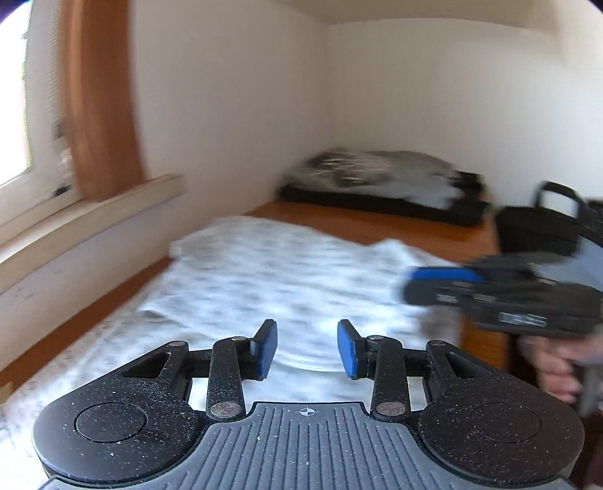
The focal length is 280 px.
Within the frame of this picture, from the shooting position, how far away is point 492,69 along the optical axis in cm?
48.2

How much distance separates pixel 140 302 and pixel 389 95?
0.738 meters

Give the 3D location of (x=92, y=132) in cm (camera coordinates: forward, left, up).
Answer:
(23.2, 25.0, 14.6)

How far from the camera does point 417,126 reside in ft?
2.163

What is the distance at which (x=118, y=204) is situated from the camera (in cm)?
26.4

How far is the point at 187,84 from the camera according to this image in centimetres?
33.0

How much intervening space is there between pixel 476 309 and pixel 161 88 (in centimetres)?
42.8

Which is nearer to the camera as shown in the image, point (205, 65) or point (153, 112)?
point (153, 112)

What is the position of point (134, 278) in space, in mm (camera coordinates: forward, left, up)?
(329, 235, -26)

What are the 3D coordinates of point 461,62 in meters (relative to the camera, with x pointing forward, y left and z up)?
(0.514, -0.388, 0.499)

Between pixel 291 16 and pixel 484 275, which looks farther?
pixel 291 16

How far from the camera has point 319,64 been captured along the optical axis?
2.003 ft

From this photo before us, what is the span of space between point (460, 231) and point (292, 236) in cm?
26.5

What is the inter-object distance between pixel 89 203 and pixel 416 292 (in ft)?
1.205

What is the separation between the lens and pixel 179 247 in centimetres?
29.0

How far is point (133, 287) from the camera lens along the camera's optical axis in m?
0.312

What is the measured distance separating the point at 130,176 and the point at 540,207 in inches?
34.21

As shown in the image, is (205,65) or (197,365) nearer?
(197,365)

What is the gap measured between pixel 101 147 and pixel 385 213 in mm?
438

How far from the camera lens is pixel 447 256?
1.092 ft

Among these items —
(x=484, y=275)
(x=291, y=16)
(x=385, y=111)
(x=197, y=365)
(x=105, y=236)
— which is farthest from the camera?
(x=385, y=111)

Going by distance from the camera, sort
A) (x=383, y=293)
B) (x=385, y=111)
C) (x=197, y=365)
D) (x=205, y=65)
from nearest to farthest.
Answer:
(x=197, y=365)
(x=383, y=293)
(x=205, y=65)
(x=385, y=111)

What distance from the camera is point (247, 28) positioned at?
1.265ft
